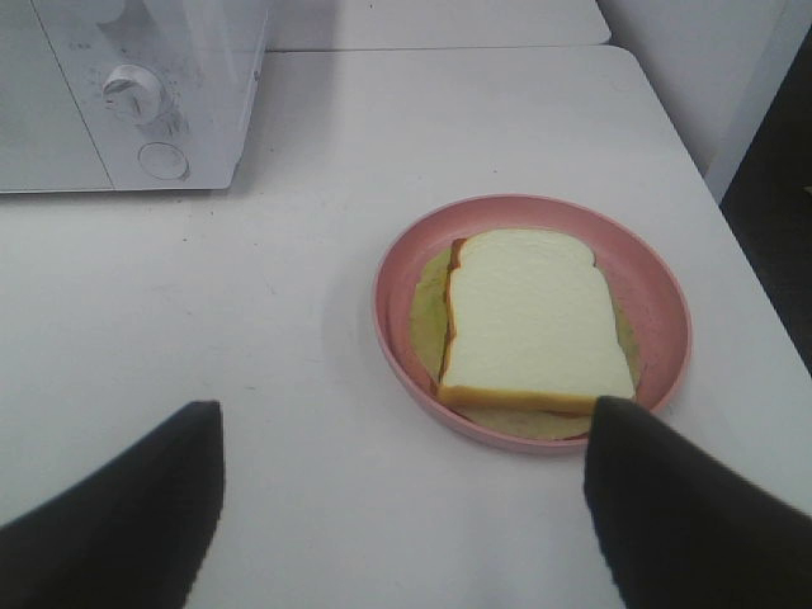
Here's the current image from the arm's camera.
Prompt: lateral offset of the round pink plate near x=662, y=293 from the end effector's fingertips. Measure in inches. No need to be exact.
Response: 7 in right.

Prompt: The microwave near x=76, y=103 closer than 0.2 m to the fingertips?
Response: No.

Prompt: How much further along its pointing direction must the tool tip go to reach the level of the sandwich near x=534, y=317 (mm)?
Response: 248 mm.

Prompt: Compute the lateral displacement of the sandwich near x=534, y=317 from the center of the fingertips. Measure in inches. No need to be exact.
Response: 3 in right.

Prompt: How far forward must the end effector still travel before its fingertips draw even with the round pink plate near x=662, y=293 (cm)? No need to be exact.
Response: 30 cm.

